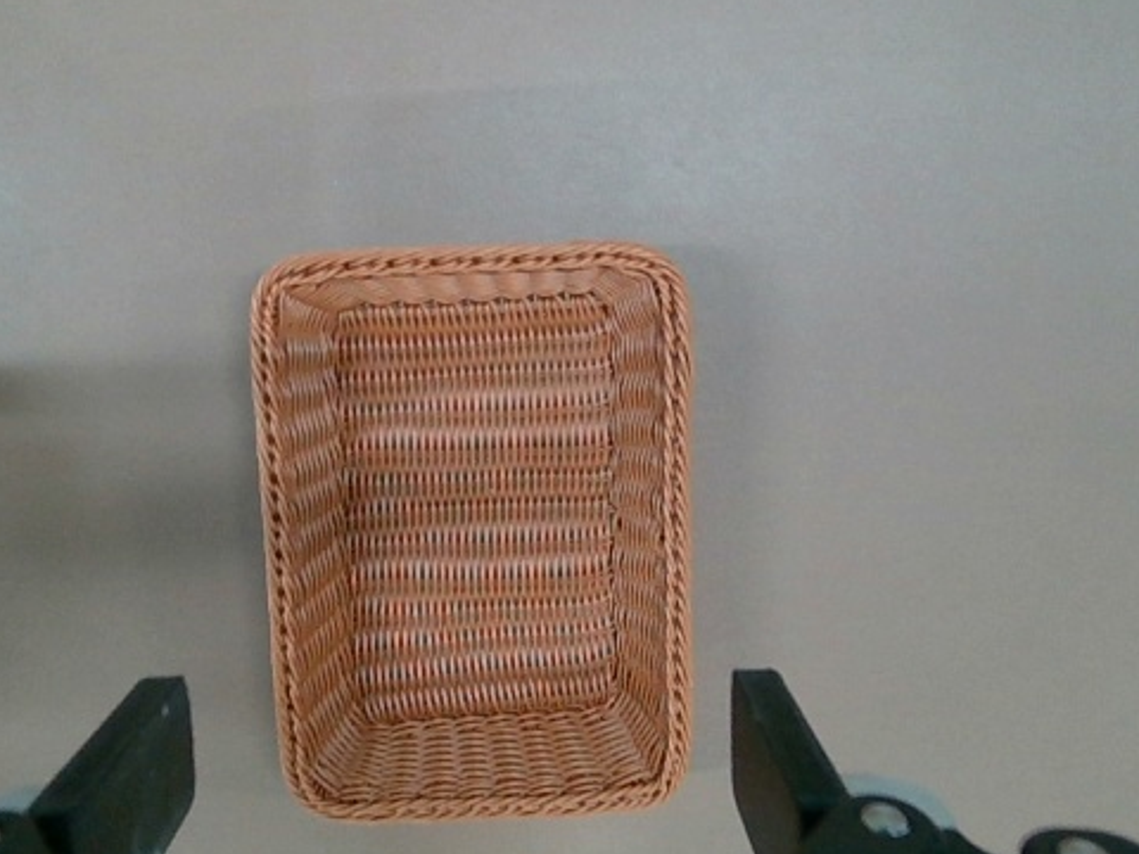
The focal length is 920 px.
What distance separates the basket from the camera in metres? No need to be exact. Answer: 0.57
For my lab report, what is the width of the basket in metres? No need to be exact. Answer: 0.23
